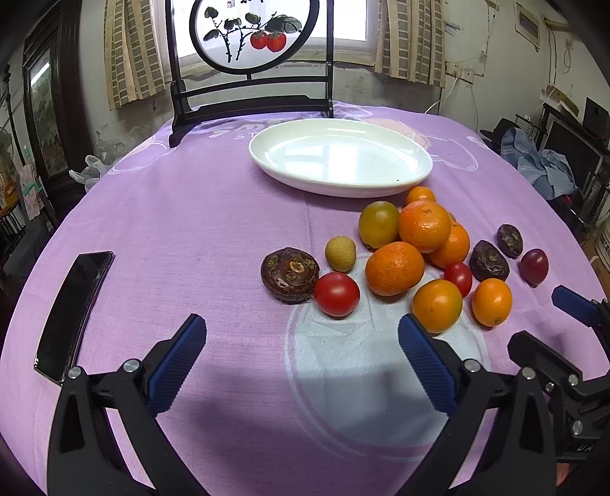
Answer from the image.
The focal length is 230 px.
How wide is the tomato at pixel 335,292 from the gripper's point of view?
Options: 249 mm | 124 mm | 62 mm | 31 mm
31 mm
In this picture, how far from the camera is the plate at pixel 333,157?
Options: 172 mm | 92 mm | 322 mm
322 mm
